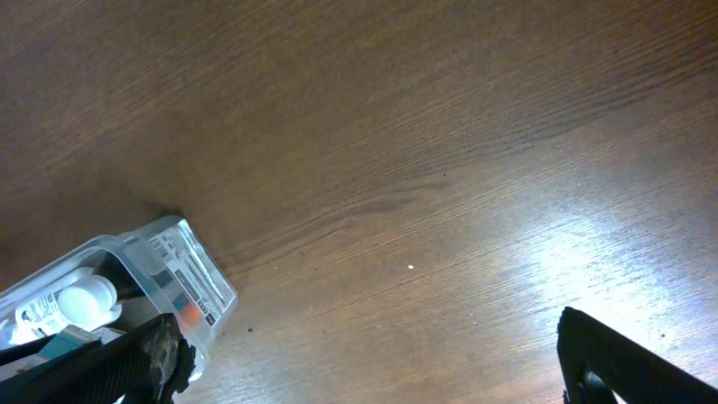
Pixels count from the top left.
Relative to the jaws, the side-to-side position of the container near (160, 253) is 15.7 cm to the left.
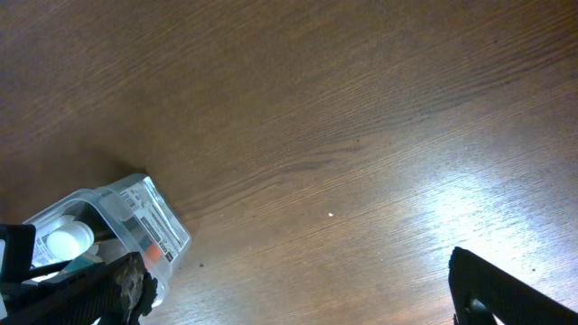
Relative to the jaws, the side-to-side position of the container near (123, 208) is 15.7 cm to the left.
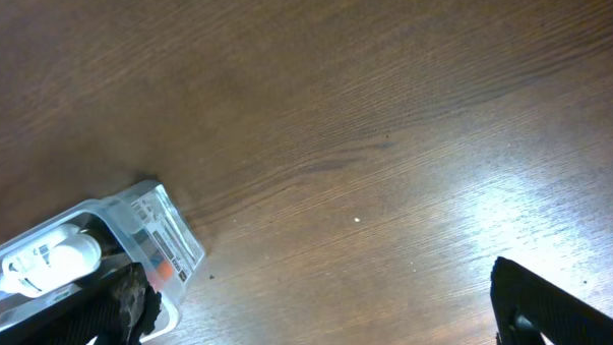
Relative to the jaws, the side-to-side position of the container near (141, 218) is 15.1 cm to the left.
